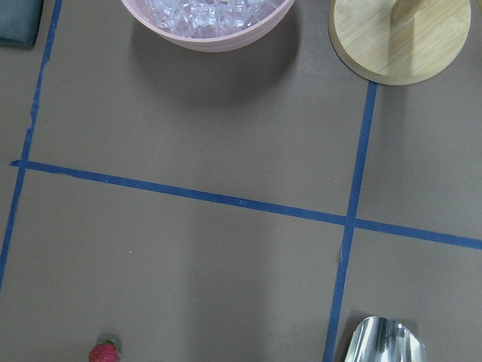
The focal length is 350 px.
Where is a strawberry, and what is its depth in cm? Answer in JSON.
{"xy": [102, 350], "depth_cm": 38.2}
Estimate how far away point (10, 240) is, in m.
0.429
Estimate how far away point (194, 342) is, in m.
0.393
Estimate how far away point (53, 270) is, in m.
0.419
